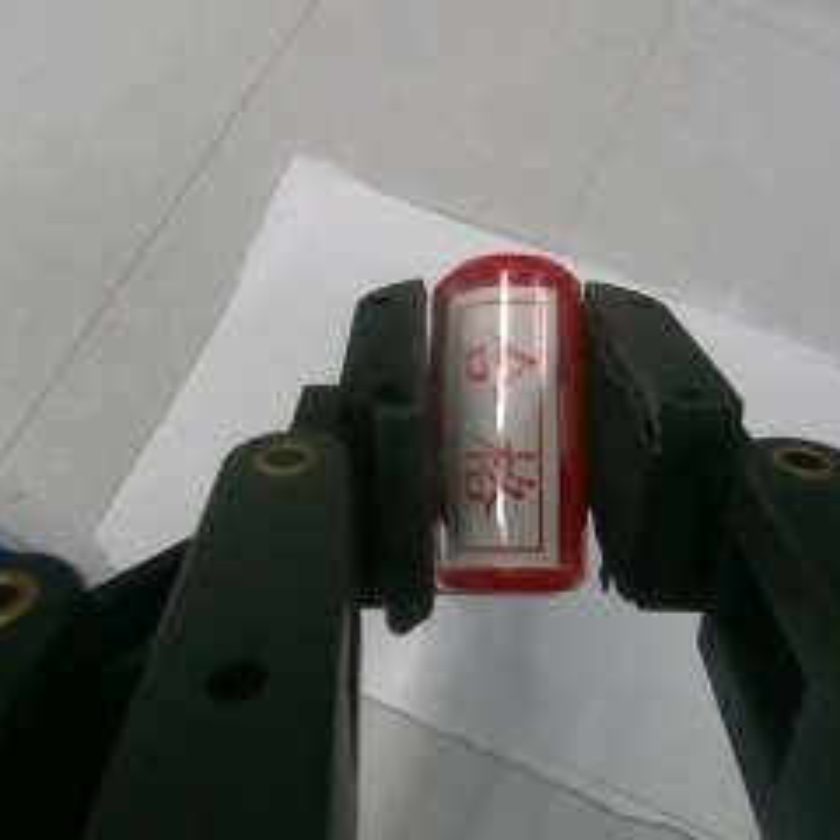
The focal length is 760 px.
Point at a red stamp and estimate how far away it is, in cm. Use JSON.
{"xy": [509, 428], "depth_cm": 10.4}
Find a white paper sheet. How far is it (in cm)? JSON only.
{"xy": [803, 400], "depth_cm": 18.2}
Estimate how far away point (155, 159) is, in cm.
19.3
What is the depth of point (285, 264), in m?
0.186
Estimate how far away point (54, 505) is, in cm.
16.5
